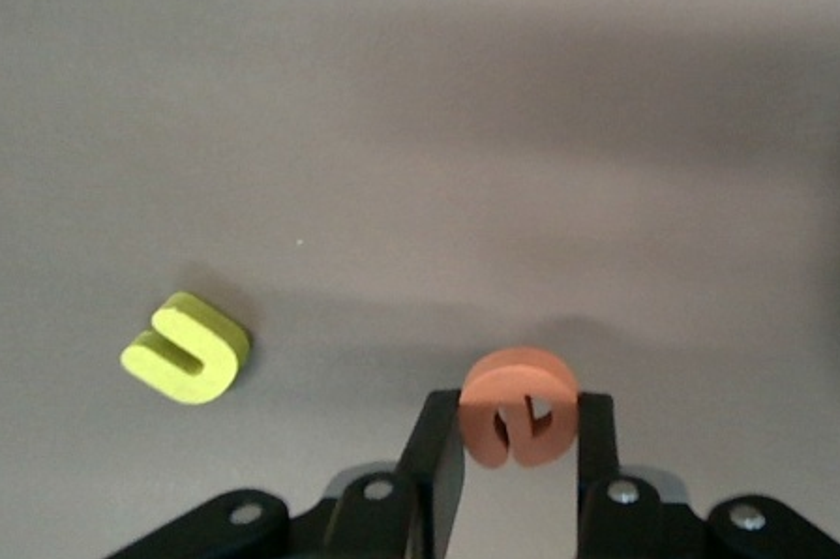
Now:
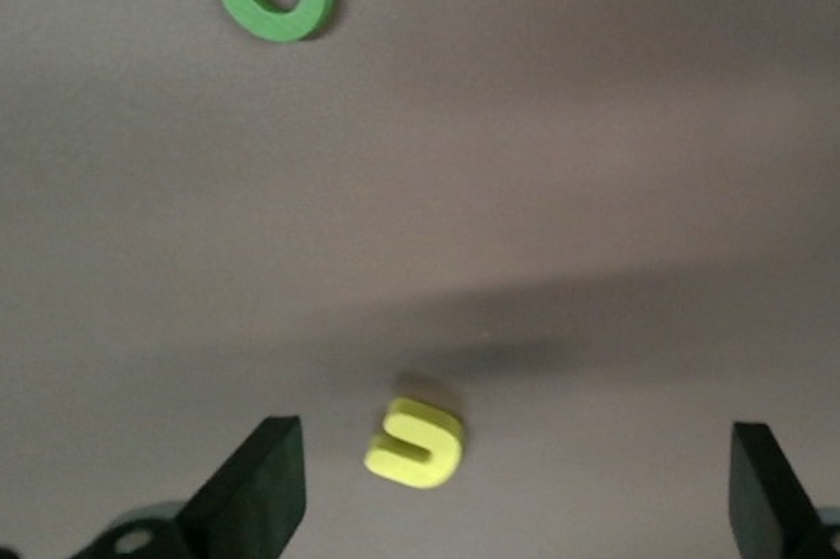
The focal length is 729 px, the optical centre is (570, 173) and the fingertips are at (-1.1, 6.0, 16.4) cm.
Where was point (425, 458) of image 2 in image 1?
[193, 369]
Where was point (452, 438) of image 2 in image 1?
[232, 354]
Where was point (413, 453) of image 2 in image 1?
[181, 359]
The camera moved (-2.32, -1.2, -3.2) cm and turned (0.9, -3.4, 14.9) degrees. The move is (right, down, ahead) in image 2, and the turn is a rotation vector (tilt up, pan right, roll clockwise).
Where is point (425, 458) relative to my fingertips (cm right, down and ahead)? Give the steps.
Same point in image 1: (193, 369)
Lens distortion: small
With the camera's turn undone = (193, 369) rotated by (-0.9, 3.4, -14.9) degrees = (306, 459)
Parallax in x = 306 - 425 = -119 px
Pixels from centre = 306 - 570 = -264 px
Depth = (focal length * move right - pixels from centre * move ahead) / parallax = (729 * (-2.32) - (-264) * (-3.2)) / (-119) = (-1691.28 - 844.8) / (-119) = -2536.08 / (-119) = 21.3 cm
Right of the camera = (x - centre x) * depth / focal length = (425 - 570) * 21.3 / 729 = -4.2 cm
Down from the camera = (y - centre y) * depth / focal length = (458 - 173) * 21.3 / 729 = 8.3 cm
Offset = (right, down, depth) - fingertips = (-4.2, 8.3, 21.3) - (-1.1, 6.0, 16.4) = (-3.1, 2.3, 4.9) cm
Between the fingers? no
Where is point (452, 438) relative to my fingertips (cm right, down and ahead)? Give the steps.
Same point in image 1: (232, 354)
Lens distortion: small
With the camera's turn undone = (232, 354) rotated by (-0.9, 3.4, -14.9) degrees = (339, 436)
Parallax in x = 339 - 452 = -113 px
Pixels from centre = 339 - 570 = -231 px
Depth = (focal length * move right - pixels from centre * move ahead) / parallax = (729 * (-2.32) - (-231) * (-3.2)) / (-113) = (-1691.28 - 739.2) / (-113) = -2430.48 / (-113) = 21.5 cm
Right of the camera = (x - centre x) * depth / focal length = (452 - 570) * 21.5 / 729 = -3.5 cm
Down from the camera = (y - centre y) * depth / focal length = (438 - 173) * 21.5 / 729 = 7.8 cm
Offset = (right, down, depth) - fingertips = (-3.5, 7.8, 21.5) - (-1.1, 6.0, 16.4) = (-2.4, 1.8, 5.1) cm
Between the fingers? no
